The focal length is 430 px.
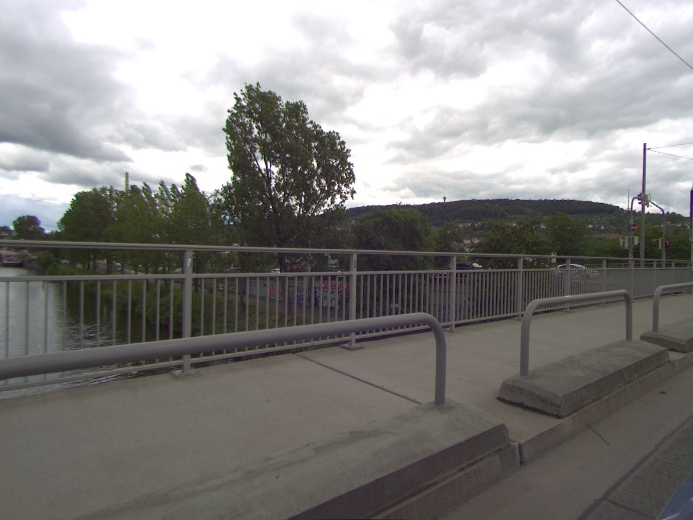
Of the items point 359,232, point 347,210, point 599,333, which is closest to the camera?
point 599,333

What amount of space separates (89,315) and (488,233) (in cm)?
2780

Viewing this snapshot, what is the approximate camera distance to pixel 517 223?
27.9m

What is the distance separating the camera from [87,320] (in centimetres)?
405

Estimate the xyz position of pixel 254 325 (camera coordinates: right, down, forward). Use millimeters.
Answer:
(-10891, 7432, 51346)

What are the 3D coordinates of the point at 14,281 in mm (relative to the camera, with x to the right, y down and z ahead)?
(-2781, 171, 3720)

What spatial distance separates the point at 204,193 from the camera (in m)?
64.4

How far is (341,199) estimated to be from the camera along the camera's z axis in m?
53.8

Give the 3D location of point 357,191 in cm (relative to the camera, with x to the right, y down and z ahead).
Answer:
(128, -788, 5155)

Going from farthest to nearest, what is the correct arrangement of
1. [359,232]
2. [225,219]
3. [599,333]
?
[225,219]
[359,232]
[599,333]

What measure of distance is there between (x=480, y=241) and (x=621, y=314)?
19087mm

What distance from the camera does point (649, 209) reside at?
3689 centimetres

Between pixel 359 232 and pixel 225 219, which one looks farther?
pixel 225 219

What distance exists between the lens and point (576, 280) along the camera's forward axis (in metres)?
10.3

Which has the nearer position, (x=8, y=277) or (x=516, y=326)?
(x=8, y=277)

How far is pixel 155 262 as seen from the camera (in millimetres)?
77319

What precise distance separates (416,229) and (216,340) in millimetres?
26617

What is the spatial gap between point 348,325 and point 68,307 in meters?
31.3

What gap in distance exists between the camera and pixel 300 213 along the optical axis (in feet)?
145

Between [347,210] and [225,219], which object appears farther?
[225,219]

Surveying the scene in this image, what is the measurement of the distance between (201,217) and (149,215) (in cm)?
1701

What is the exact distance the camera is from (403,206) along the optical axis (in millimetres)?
39514

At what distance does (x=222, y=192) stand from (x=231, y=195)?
40.2 ft
